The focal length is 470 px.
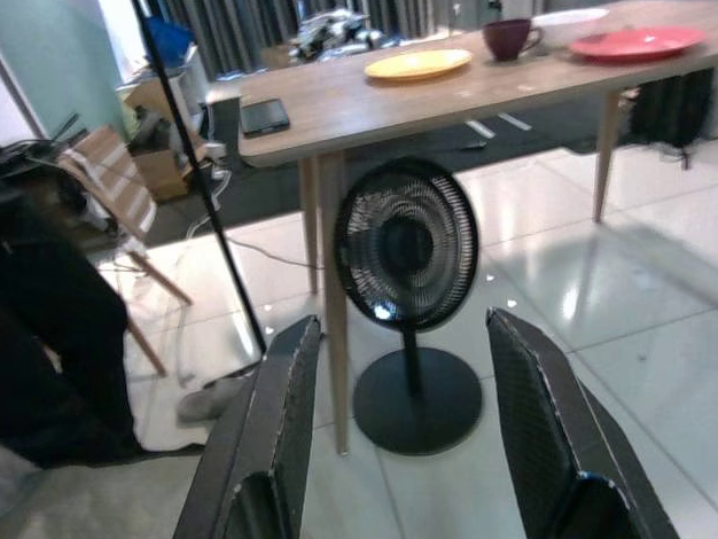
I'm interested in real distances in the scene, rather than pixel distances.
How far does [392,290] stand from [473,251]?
176 mm

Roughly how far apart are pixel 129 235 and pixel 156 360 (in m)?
0.38

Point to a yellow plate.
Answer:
[418,64]

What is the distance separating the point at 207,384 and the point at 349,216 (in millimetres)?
704

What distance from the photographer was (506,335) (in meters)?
0.10

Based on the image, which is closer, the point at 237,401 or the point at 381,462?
the point at 237,401

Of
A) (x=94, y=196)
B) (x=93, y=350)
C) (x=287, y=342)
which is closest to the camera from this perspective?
(x=287, y=342)

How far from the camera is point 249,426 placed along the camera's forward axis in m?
0.07

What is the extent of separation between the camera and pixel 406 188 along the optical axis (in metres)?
0.82

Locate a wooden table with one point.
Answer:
[338, 101]

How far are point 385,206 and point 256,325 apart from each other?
0.46m

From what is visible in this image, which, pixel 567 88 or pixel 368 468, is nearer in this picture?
pixel 567 88

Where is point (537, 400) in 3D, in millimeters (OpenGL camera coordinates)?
(30, -22, -78)

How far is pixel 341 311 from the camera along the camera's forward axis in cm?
86.6

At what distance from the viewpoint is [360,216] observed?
0.80 m

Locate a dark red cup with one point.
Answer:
(509, 38)

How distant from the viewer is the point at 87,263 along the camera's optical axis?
80.9cm

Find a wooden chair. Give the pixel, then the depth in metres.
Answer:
[121, 211], 1.120 metres

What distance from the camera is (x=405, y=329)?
0.83 meters

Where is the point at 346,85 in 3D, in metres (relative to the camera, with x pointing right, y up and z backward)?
(-0.023, 0.346, -0.883)

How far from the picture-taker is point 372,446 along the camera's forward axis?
39.98 inches

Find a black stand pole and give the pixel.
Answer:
(202, 181)
